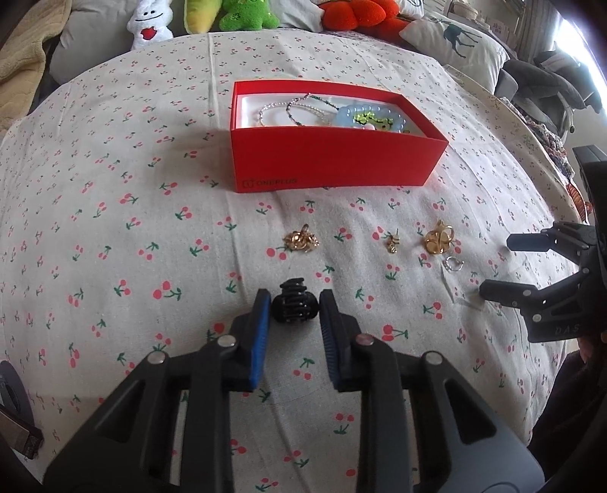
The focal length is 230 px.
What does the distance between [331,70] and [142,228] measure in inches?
14.64

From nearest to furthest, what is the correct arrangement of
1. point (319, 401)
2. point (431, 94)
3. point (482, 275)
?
point (319, 401) → point (482, 275) → point (431, 94)

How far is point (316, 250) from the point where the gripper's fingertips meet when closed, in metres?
0.04

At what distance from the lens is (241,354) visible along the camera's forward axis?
73 millimetres

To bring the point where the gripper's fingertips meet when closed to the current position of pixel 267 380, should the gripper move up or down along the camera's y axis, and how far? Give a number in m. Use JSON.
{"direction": "down", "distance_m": 0.038}

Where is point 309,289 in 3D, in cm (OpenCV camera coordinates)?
(1.0, 3.0, 13.8)

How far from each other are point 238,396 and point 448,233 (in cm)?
19.9

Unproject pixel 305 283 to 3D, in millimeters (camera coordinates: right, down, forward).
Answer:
(7, 27, 140)

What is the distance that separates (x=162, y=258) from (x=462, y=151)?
37.3cm

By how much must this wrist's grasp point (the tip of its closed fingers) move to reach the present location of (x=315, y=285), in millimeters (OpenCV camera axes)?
(14, -6, 10)

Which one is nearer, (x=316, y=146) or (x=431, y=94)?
(x=316, y=146)

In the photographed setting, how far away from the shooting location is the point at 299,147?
0.15 metres

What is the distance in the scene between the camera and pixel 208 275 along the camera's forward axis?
133 mm

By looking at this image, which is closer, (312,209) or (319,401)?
(319,401)

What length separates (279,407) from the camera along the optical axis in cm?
9.6

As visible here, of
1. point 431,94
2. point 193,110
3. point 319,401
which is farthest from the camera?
point 431,94

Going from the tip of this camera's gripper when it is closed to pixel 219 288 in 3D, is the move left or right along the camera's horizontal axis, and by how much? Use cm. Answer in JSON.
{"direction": "left", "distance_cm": 4.3}

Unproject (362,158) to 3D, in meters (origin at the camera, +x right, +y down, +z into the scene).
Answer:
(0.051, -0.060, 0.162)

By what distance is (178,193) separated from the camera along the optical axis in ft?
0.52

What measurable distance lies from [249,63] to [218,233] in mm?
311

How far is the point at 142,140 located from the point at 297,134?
0.550ft

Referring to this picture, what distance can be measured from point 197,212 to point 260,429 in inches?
5.51

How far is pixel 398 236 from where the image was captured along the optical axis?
16.2 cm

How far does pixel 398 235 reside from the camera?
0.17 meters

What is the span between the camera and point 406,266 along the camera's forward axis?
15.3 centimetres

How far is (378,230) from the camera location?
0.17 meters
